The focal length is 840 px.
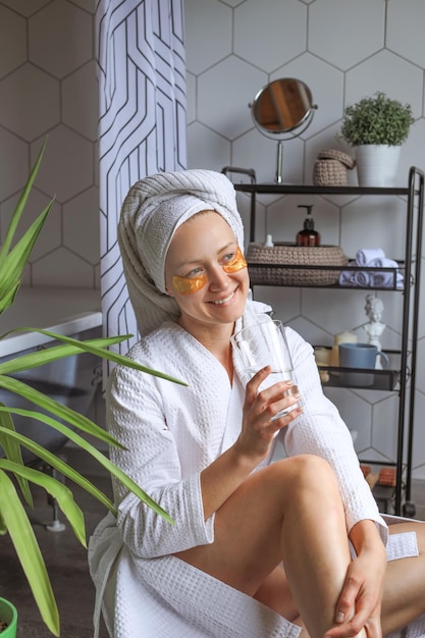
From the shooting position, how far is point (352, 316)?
3016 millimetres

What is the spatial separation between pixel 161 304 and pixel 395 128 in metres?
1.29

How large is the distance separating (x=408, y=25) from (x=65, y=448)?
2006 mm

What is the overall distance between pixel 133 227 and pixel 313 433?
515 mm

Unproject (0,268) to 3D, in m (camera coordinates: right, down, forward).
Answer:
(-0.29, -0.07, 1.17)

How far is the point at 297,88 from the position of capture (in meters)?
2.70

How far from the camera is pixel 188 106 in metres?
3.09

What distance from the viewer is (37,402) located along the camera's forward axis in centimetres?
105

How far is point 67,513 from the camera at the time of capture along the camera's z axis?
3.38ft

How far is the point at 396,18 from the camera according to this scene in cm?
285

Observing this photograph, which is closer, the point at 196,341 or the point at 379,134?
the point at 196,341

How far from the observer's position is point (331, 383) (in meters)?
2.64

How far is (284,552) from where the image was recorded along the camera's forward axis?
1335mm

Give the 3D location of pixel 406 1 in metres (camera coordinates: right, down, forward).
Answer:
(0.65, -1.06, 2.83)

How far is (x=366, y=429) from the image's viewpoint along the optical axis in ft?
10.1

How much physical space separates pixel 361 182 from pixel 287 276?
0.40 meters

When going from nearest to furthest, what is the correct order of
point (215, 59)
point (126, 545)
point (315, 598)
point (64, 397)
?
point (315, 598) → point (126, 545) → point (64, 397) → point (215, 59)

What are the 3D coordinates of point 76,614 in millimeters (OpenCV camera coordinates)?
(-355, 772, 2207)

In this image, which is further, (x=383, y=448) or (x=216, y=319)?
(x=383, y=448)

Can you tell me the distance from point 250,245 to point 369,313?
46cm

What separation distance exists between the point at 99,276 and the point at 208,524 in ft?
6.49

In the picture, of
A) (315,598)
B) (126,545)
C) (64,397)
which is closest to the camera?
(315,598)

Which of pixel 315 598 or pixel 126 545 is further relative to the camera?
pixel 126 545
